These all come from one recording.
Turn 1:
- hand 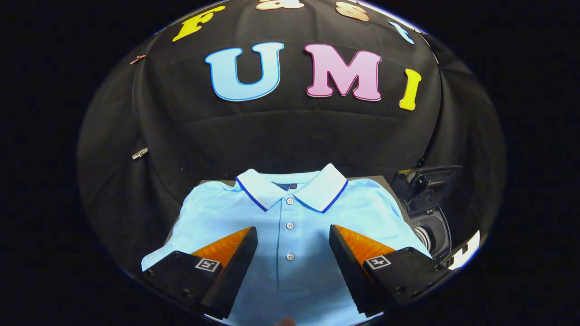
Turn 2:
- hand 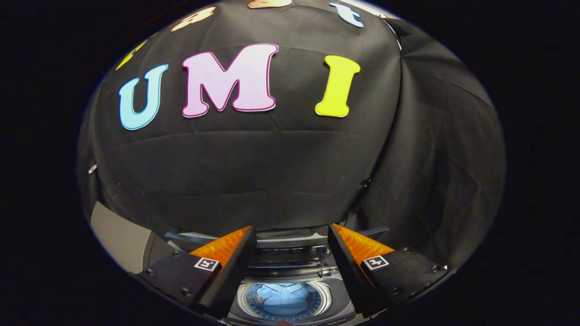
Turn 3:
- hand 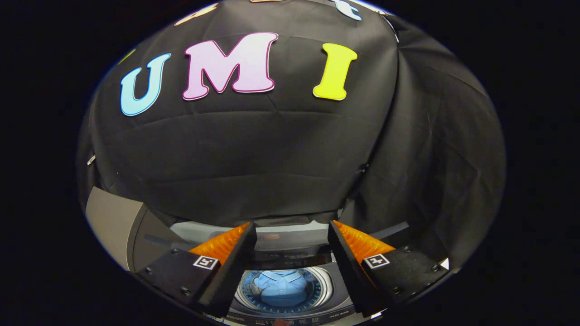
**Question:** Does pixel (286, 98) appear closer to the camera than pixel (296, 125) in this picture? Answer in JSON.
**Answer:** {"estimate": true}

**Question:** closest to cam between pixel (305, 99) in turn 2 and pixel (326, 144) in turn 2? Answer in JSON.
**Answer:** {"estimate": "pixel (305, 99) in turn 2"}

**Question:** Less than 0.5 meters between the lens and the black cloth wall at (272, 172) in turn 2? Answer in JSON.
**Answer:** {"estimate": false}

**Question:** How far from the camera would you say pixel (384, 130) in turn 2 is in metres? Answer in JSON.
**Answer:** {"estimate_m": 0.648}

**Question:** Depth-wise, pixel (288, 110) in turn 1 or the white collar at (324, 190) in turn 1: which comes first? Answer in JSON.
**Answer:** {"estimate": "white collar at (324, 190) in turn 1"}

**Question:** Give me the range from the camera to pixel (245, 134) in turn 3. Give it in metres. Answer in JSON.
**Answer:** {"estimate_m": 0.519}

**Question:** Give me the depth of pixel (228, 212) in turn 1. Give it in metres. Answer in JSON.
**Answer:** {"estimate_m": 0.193}

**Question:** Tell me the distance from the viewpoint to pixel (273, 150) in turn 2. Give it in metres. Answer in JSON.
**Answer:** {"estimate_m": 0.596}

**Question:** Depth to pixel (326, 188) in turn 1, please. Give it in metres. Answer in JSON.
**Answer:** {"estimate_m": 0.214}

